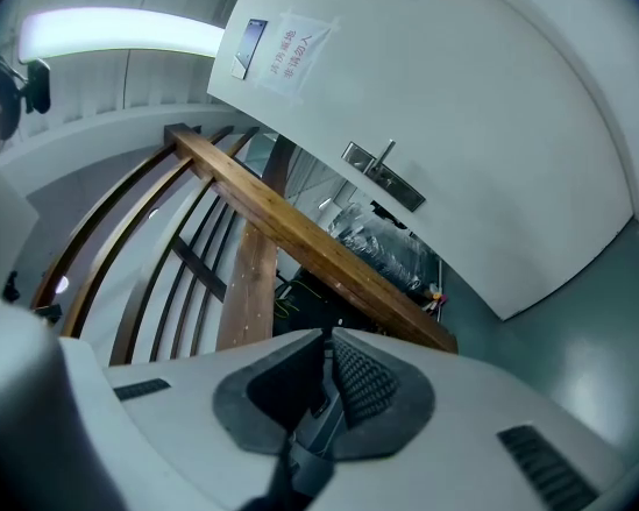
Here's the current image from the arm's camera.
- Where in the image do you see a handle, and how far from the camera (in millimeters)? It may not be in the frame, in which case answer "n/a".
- 385,172, 579 millimetres
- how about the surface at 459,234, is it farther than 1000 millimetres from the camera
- no
